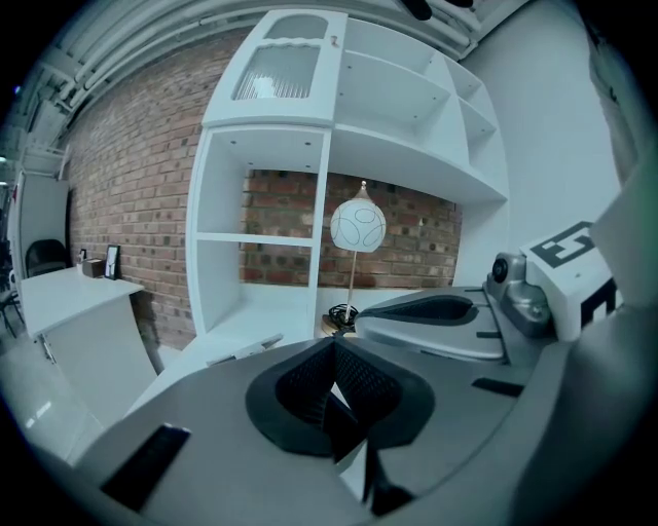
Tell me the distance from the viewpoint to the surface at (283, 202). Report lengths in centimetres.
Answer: 56.3 centimetres
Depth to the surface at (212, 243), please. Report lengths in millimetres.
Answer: 325 millimetres
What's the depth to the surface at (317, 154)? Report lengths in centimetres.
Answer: 36.4 centimetres
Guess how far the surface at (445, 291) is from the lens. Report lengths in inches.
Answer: 4.6 inches
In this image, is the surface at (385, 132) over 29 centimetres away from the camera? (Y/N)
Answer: Y
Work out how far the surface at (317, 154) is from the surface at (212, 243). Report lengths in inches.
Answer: 13.8 inches
